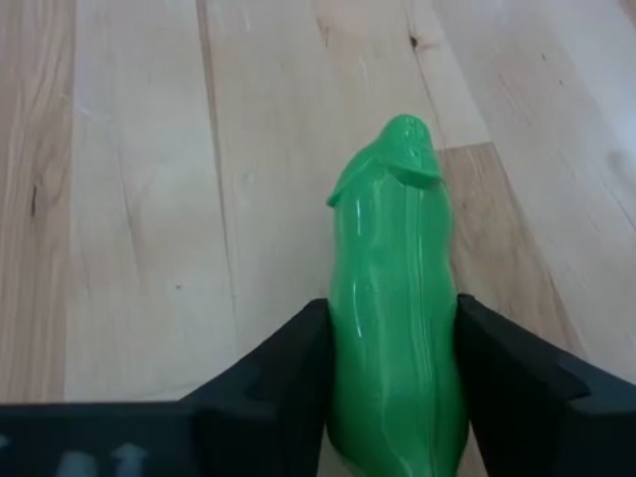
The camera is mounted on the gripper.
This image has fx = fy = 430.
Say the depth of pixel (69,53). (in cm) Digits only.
16.1
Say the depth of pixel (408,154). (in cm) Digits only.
10.4
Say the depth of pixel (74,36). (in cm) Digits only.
16.4
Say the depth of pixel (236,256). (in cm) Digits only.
12.5
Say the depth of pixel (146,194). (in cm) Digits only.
13.5
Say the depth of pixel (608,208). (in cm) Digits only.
12.7
